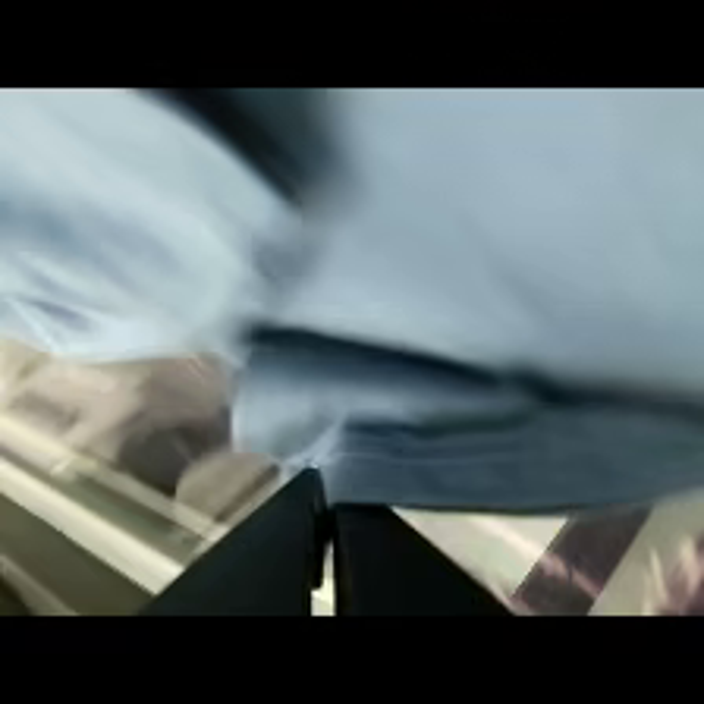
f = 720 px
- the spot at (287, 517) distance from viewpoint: 0.157 meters
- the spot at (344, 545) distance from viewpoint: 0.158 meters
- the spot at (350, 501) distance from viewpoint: 0.169 meters
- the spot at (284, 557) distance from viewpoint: 0.136 meters
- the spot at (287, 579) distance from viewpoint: 0.129 meters
